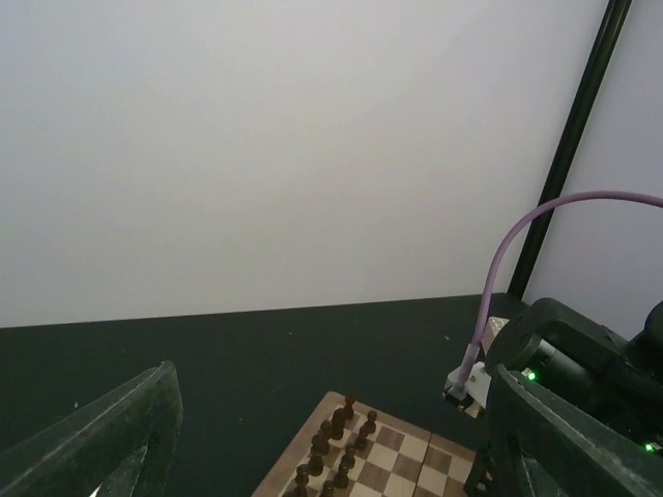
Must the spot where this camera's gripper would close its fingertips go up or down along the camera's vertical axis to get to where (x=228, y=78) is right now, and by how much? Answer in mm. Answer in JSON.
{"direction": "up", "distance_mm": 298}

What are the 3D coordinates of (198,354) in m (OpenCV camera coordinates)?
(-0.206, 0.158, 0.620)

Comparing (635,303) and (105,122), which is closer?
(105,122)

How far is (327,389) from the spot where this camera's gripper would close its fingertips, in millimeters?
521

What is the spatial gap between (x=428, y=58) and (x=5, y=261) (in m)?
0.767

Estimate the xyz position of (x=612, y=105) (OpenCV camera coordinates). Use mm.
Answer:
(587, -307, 843)

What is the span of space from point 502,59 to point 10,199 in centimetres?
87.3

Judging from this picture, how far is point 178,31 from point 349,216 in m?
0.418

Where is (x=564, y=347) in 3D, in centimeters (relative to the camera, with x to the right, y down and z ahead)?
(15.2, 6.3, 26.5)

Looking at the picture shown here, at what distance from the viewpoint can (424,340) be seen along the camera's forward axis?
0.750 meters

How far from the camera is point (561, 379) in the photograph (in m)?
0.264

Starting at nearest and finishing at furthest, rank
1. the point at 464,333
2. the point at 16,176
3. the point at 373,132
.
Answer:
1. the point at 16,176
2. the point at 373,132
3. the point at 464,333

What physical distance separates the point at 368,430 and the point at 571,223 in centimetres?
72.6

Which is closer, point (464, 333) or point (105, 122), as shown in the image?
point (105, 122)

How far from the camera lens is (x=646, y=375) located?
0.256m

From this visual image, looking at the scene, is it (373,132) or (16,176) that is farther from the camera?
(373,132)

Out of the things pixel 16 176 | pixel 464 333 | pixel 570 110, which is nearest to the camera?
pixel 16 176

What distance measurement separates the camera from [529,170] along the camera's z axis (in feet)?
3.042

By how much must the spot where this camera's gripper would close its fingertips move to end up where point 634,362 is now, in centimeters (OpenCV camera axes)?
(19.6, 4.0, 16.6)

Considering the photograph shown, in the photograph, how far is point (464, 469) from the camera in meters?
0.463

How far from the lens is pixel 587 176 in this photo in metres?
0.893

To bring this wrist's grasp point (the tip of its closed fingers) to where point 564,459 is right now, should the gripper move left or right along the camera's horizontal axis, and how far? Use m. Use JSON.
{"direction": "right", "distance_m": 0.037}

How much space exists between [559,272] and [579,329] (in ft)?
2.576

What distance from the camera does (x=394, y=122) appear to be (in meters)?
0.752

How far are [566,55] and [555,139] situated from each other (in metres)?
0.175

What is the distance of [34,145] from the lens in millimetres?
560

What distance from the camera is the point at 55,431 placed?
0.204 ft
